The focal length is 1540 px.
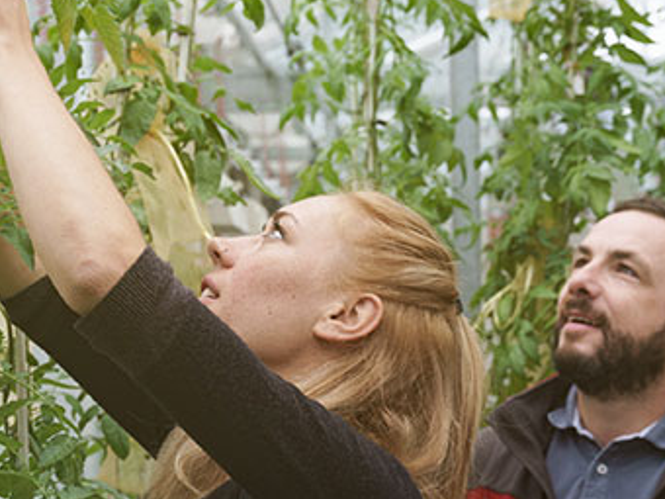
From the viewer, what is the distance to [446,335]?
148 centimetres

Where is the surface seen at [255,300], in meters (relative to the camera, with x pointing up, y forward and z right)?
(-0.05, 1.40, -0.07)

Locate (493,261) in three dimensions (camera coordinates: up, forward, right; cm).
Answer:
(-2, 320, 33)

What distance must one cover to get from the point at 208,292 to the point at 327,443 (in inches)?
12.1

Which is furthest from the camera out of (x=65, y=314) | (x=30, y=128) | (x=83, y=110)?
(x=83, y=110)

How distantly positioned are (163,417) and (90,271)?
49 cm

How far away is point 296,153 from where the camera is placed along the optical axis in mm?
5778

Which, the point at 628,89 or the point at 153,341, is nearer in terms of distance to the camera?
the point at 153,341

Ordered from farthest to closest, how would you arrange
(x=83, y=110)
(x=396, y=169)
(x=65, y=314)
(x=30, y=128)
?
(x=396, y=169)
(x=83, y=110)
(x=65, y=314)
(x=30, y=128)

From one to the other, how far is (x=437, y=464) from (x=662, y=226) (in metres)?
1.28

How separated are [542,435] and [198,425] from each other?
4.83ft

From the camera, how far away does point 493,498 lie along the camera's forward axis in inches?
94.6

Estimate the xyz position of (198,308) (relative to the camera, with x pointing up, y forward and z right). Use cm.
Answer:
(-4, 108, -9)

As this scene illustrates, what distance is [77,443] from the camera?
135 cm

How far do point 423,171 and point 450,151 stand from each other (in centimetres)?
7

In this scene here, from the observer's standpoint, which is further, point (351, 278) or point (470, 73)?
point (470, 73)

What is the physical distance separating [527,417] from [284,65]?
10.4 ft

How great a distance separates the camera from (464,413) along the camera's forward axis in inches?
58.3

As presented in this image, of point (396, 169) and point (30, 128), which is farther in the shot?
point (396, 169)

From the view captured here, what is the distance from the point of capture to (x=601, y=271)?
2.56m

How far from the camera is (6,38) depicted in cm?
109

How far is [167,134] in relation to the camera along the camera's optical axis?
2.00 metres

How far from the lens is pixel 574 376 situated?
2443 mm
